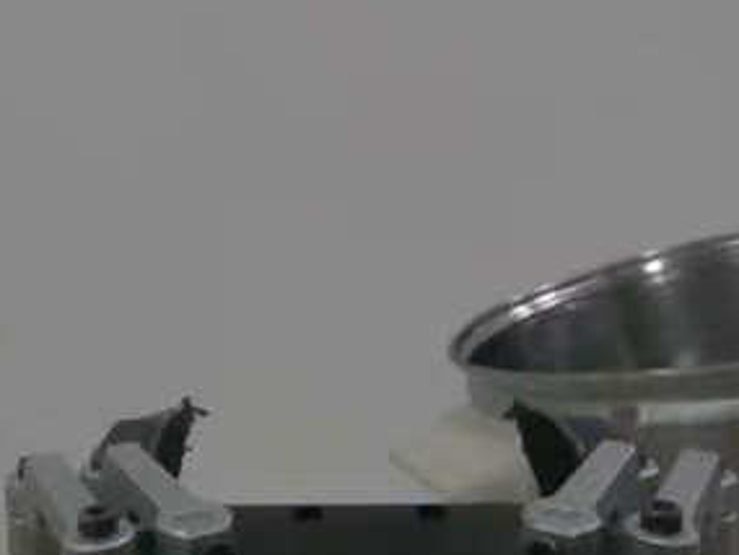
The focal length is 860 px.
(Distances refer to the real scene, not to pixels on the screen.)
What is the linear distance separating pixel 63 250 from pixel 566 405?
454mm

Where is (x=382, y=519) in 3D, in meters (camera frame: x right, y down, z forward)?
(0.002, 0.048, 0.173)

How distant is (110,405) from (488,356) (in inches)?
13.84

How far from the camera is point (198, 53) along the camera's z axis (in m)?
0.638

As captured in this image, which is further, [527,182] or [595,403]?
[527,182]

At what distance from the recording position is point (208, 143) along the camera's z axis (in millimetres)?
647

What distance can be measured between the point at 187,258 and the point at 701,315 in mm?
365

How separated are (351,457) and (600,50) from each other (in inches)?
14.90

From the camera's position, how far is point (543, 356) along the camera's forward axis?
0.461m

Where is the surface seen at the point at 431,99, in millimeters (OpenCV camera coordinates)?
(48, -140, 667)

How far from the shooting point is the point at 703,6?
0.689 meters

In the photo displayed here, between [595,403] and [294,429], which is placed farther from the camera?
[294,429]

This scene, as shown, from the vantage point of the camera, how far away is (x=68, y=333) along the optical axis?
0.646 meters

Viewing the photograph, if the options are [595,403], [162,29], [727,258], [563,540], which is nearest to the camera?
[563,540]

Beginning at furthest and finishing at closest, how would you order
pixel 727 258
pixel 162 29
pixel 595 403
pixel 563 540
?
pixel 162 29 > pixel 727 258 > pixel 595 403 > pixel 563 540

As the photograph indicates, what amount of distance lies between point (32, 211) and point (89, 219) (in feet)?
0.142

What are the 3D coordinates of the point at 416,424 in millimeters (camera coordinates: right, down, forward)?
(36, 115, 693)

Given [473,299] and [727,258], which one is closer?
[727,258]

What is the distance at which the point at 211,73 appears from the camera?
64.1cm

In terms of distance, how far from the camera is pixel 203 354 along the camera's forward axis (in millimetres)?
663

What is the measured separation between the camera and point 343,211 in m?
0.667

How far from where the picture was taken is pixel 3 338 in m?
0.639

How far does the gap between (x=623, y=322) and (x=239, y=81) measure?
33.5 centimetres
